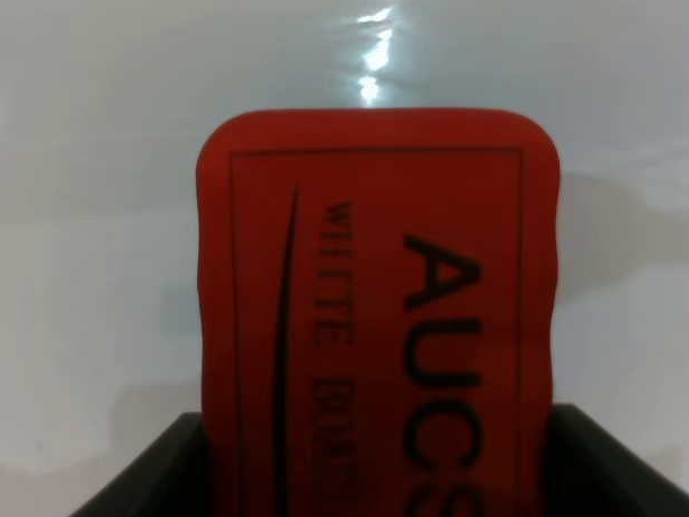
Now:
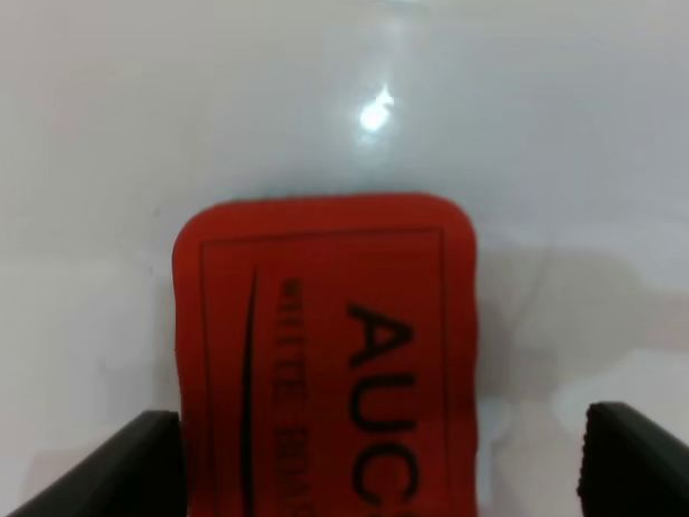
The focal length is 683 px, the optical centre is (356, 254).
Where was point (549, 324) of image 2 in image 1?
hidden
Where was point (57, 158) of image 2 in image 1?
out of view
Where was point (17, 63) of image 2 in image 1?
out of view
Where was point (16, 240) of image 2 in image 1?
out of view
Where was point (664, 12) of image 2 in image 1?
hidden
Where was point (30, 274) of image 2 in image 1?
out of view
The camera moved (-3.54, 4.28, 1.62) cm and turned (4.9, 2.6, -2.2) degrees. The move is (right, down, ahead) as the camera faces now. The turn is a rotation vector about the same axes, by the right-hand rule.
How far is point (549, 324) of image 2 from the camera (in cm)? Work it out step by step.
Match in image 1: hidden, so can't triangulate
Estimated depth: about 13.5 cm
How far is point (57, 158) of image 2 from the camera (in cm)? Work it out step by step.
Match in image 1: out of view, so can't triangulate
Estimated depth: about 12.3 cm
